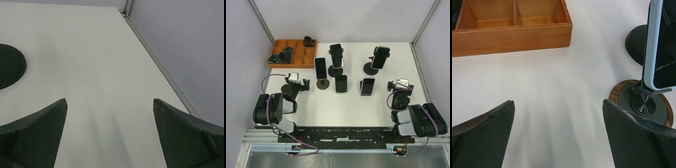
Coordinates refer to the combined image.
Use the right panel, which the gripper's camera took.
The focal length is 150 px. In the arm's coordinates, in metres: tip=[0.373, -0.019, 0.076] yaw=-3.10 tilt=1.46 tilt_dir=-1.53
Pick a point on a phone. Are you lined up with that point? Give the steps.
Phone: pixel (673, 42)
Where the gripper would land if lowered straight down: (557, 124)
Error right in the image ≈ 0.107 m
Error up in the image ≈ 0.042 m
Image right, in the arm's axes = (cos(yaw), sin(yaw)) = (cos(-3.10), sin(-3.10)) = (-0.999, -0.042)
Image up, in the arm's axes = (-sin(yaw), cos(yaw)) = (0.042, -0.999)
Move = error right × image right + error up × image up = 0.107 × (-0.999, -0.042) + 0.042 × (0.042, -0.999) = (-0.105, -0.046) m
New position = tip + move = (0.373, -0.019) + (-0.105, -0.046) = (0.268, -0.065) m
Distance to move = √((-0.105)² + (-0.046)²) = 0.115 m
Lined up (within 0.02 m)? 0.115 ≥ 0.02, so no
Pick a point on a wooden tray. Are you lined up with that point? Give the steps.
Wooden tray: pixel (490, 40)
Where the gripper would land if lowered straight down: (557, 124)
Error right in the image ≈ -0.105 m
Error up in the image ≈ 0.119 m
Image right, in the arm's axes = (cos(yaw), sin(yaw)) = (cos(-3.10), sin(-3.10)) = (-0.999, -0.042)
Image up, in the arm's axes = (-sin(yaw), cos(yaw)) = (0.042, -0.999)
Move = error right × image right + error up × image up = -0.105 × (-0.999, -0.042) + 0.119 × (0.042, -0.999) = (0.110, -0.114) m
New position = tip + move = (0.373, -0.019) + (0.110, -0.114) = (0.483, -0.133) m
Distance to move = √(0.110² + (-0.114)²) = 0.158 m
Lined up (within 0.02 m)? 0.158 ≥ 0.02, so no
